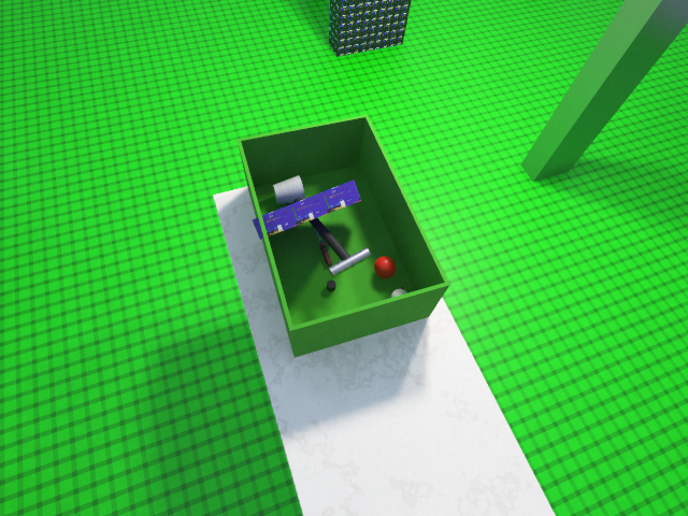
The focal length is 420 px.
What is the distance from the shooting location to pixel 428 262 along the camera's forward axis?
3.577ft

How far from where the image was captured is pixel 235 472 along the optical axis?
1535 mm

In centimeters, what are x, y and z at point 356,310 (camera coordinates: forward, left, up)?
(97.4, -2.9, -12.1)

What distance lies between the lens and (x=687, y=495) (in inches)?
62.52

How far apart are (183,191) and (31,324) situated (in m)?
0.866

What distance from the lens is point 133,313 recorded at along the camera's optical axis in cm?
180.0

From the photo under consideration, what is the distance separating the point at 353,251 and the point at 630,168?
198.9cm

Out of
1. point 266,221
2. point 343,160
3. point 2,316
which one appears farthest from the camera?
point 2,316

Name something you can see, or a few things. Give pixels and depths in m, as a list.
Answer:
- box (309, 209): 1.090 m
- hammer (338, 248): 1.067 m
- cup (288, 190): 1.305 m

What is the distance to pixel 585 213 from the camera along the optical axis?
2206 millimetres

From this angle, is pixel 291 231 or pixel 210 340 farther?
pixel 210 340

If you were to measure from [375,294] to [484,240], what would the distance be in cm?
106.3

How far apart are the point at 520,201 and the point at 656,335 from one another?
0.868 metres

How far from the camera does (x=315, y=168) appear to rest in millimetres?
1409

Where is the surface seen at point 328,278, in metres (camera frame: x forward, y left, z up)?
(1.249, 0.046, -0.062)

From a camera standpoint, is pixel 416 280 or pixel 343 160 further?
pixel 343 160

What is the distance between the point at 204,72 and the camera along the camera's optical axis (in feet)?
8.373

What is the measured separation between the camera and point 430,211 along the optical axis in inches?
84.76
